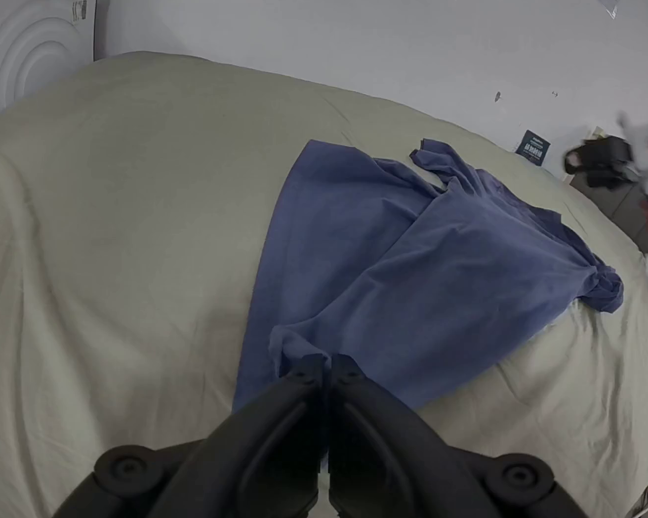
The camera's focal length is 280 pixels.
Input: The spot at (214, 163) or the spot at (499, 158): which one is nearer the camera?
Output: The spot at (214, 163).
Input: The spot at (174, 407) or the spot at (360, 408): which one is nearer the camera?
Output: The spot at (360, 408).
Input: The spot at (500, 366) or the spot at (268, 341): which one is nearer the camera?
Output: The spot at (268, 341).
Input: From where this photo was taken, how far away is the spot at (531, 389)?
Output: 19.3 cm.
